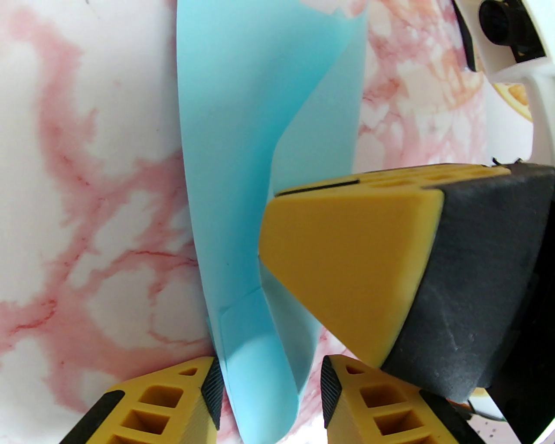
how much to nudge the hand left or right for the partly light-blue paper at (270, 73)

0.7 centimetres to the right.

What advance is still needed to bring the fingertips level with the partly light-blue paper?
[A] 3.0 centimetres
[B] 0.5 centimetres
[C] 0.9 centimetres
[D] 1.7 centimetres

A

What's the image-vertical offset of the partly light-blue paper from the gripper's line in the wrist camera?
[A] 8.6 centimetres up
[B] 8.6 centimetres down

A

